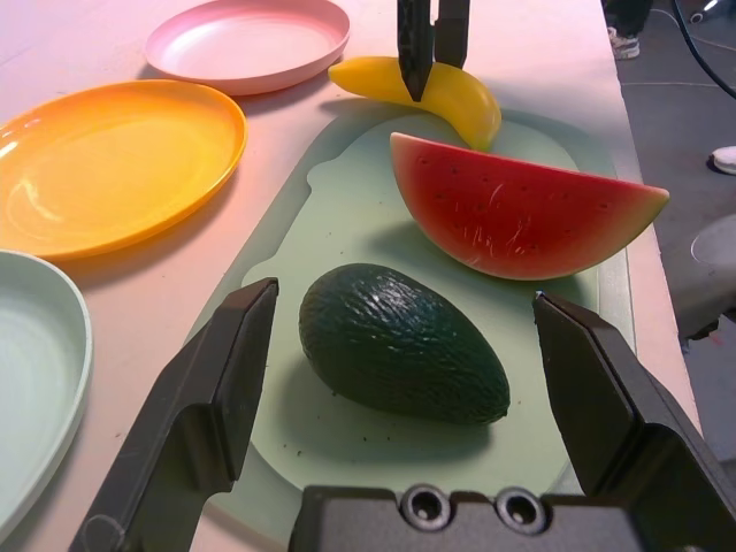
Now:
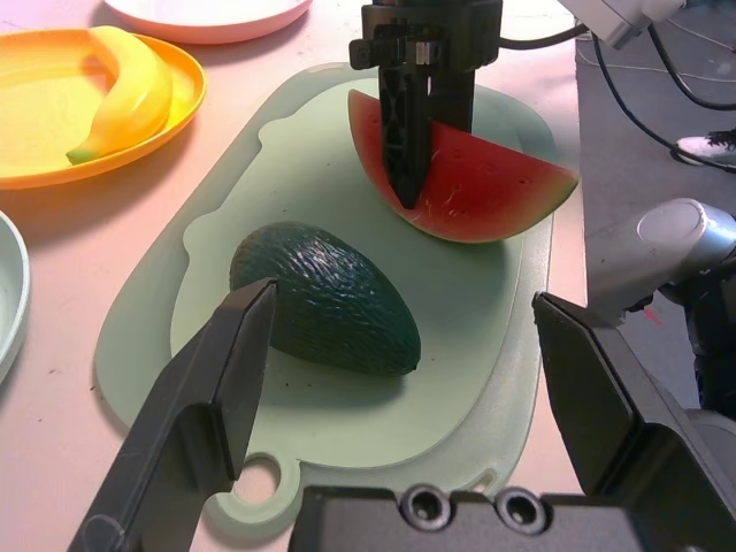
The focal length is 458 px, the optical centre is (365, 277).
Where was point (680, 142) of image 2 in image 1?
[716, 152]
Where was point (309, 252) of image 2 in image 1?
[386, 294]
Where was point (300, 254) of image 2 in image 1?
[376, 297]
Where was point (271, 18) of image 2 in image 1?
[310, 66]
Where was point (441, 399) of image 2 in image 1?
[534, 447]
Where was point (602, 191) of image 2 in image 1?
hidden
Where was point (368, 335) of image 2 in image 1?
[455, 381]
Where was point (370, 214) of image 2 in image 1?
[430, 250]
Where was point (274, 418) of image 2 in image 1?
[354, 476]
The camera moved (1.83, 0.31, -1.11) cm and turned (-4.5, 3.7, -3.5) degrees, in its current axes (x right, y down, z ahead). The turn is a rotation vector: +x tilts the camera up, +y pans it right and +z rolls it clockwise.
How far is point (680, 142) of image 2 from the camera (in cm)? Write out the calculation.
Match in image 1: (716, 152)
Lens distortion: small
Corrected for the turn = (716, 152) rotated by (4.5, -3.7, 3.5) degrees = (686, 140)
Disparity in x = 686 - 680 = 6 px, too small to triangulate
Estimated depth ≈ 165.6 cm
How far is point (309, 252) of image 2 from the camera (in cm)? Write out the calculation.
Match in image 1: (386, 294)
Lens distortion: small
Corrected for the turn = (386, 294) rotated by (4.5, -3.7, 3.5) degrees = (356, 258)
Disparity in x = 356 - 309 = 47 px
Pixels from centre = 356 - 365 = -9 px
Depth = (focal length · move right - pixels from centre · move ahead) / disparity = (458 · 1.83 - (-9) · (-1.11)) / 47 = (838.14 - 9.99) / 47 = 828.15 / 47 = 17.6 cm
